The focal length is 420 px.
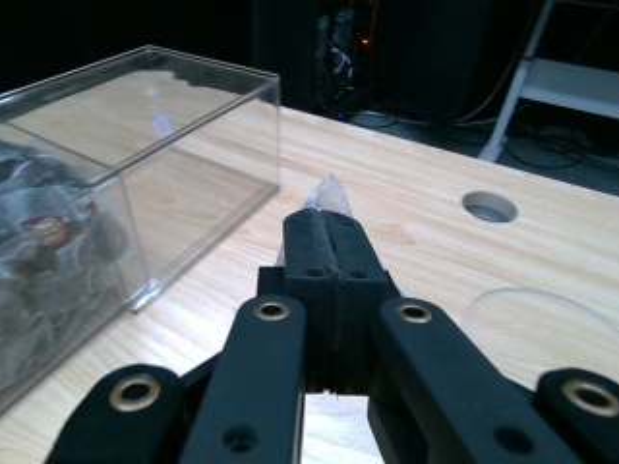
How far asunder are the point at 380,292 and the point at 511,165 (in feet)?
6.155

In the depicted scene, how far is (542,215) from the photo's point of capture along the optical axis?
403 mm

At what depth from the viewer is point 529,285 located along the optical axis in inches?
13.04

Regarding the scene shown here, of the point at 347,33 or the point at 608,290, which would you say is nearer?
the point at 608,290

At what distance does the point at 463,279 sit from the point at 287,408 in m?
0.305

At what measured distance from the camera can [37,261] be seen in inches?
8.44

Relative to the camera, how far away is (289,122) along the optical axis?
0.526m

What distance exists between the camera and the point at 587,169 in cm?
175.4

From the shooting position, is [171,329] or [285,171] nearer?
[171,329]

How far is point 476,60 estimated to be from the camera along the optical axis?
4.755ft

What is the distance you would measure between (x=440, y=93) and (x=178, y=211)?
1556mm

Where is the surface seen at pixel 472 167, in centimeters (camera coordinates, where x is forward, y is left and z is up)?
(46.2, -17.5, 7.0)

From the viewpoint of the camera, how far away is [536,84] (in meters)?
1.584

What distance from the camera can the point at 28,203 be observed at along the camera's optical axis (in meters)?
0.218

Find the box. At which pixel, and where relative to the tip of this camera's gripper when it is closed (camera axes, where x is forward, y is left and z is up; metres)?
[115,174], offset (0.115, 0.110, 0.038)

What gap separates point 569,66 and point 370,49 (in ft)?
2.561

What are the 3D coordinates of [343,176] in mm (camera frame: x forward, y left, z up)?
(436, -34, 57)

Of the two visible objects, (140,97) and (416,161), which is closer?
(140,97)
